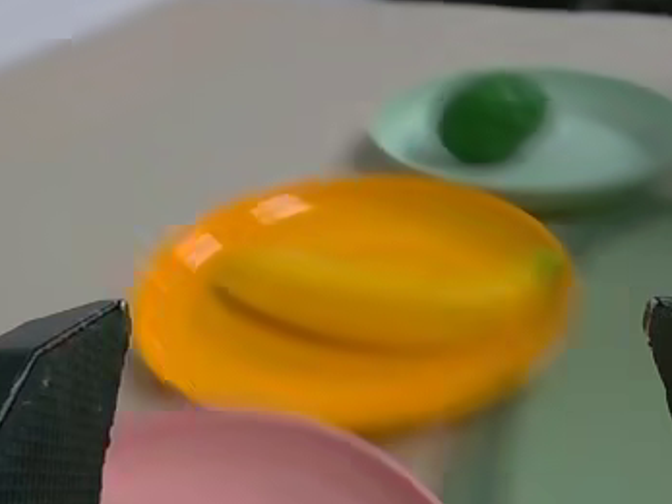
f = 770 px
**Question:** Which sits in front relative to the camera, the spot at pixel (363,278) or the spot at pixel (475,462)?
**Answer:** The spot at pixel (475,462).

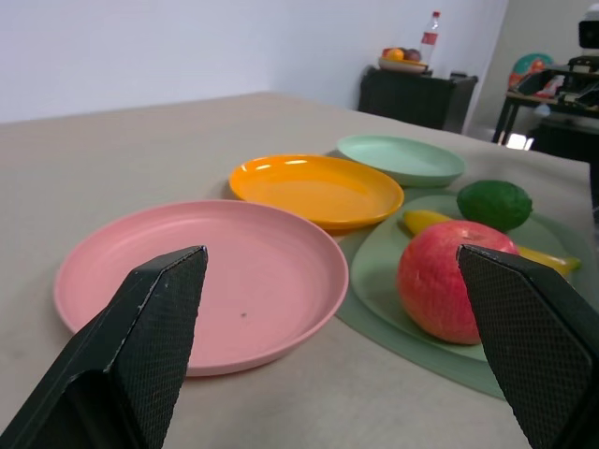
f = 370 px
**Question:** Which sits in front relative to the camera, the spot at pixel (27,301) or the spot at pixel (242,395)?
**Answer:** The spot at pixel (242,395).

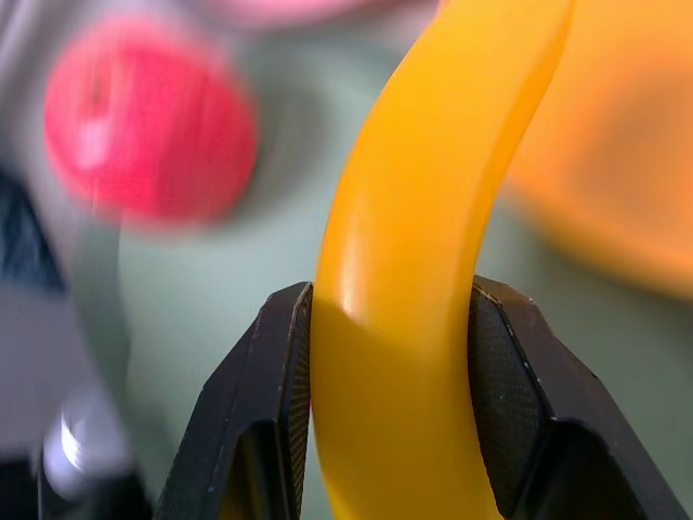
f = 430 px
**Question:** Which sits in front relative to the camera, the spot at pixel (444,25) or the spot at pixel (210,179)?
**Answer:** The spot at pixel (444,25).

